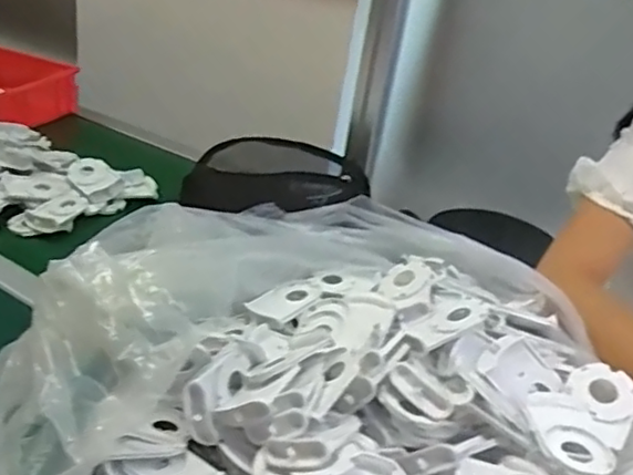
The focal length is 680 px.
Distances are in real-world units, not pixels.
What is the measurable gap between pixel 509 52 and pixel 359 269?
1079 millimetres

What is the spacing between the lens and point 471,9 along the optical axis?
160.5 cm

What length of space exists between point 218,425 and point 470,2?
4.293ft

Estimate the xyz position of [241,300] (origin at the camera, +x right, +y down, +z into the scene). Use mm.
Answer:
(-80, 67, 721)

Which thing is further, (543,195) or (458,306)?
(543,195)

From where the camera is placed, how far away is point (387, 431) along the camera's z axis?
1.964 ft

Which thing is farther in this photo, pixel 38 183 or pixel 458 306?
pixel 38 183

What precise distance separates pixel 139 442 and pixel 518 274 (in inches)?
18.53

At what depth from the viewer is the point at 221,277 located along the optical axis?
683 mm

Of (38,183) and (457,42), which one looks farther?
(457,42)

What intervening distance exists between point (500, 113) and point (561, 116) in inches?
5.98

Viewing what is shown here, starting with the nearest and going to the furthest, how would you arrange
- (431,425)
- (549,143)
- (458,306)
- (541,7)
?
(431,425) < (458,306) < (541,7) < (549,143)

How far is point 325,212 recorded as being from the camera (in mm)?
876

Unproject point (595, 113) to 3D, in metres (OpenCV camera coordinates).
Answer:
(0.687, -0.308, 1.793)

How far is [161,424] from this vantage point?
581mm

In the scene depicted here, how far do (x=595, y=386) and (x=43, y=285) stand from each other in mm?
507

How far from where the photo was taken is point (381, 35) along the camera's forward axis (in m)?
0.900

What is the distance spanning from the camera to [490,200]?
1939 millimetres

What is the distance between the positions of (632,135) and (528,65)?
846mm

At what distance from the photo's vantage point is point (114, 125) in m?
1.223

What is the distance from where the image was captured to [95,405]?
0.527m

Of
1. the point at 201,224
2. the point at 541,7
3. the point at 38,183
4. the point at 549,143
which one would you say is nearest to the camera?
the point at 201,224

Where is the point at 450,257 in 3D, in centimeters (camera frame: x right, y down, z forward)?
(15.7, 2.4, 83.1)
